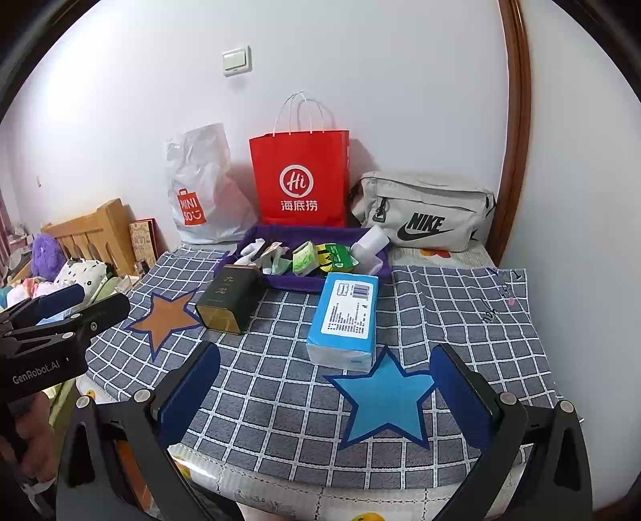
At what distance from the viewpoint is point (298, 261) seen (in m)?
0.520

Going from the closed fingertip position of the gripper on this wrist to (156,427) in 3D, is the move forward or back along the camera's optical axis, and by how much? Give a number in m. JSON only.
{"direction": "back", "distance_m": 0.076}

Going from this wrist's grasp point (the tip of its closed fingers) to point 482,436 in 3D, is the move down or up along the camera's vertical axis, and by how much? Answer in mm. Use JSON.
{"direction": "down", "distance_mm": 19}

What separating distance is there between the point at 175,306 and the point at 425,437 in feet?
1.655

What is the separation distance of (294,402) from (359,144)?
24.60 inches

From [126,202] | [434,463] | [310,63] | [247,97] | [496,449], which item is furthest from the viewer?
[126,202]

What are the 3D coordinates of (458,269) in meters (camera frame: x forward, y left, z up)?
(0.527, -0.315, 0.009)

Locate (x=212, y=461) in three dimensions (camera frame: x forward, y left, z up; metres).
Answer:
(0.220, 0.144, -0.238)

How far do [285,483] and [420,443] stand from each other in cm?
16.9

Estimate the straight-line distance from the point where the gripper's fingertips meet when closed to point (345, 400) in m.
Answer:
0.218

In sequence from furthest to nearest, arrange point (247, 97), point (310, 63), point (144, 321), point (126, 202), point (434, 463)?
point (126, 202), point (247, 97), point (310, 63), point (144, 321), point (434, 463)

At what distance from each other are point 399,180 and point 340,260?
0.825 ft

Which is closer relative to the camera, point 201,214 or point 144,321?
point 144,321

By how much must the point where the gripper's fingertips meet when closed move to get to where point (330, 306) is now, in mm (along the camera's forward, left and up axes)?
(240, -6, -14)

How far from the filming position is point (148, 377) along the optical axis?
30.9 centimetres

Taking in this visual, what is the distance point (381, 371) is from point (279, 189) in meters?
0.483

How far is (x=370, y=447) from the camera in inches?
9.39

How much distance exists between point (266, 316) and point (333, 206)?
32.0 cm

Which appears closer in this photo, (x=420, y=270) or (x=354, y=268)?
(x=354, y=268)

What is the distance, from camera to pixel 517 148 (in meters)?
0.479

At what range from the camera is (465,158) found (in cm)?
57.5

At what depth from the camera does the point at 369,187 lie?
0.575m

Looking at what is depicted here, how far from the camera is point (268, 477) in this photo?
0.694 ft

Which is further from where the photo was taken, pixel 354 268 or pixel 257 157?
pixel 257 157

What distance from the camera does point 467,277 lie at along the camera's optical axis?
50.0 cm

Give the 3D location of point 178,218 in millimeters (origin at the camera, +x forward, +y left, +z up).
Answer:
(603, 422, 156)

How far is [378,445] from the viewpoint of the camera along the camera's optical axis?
0.240m
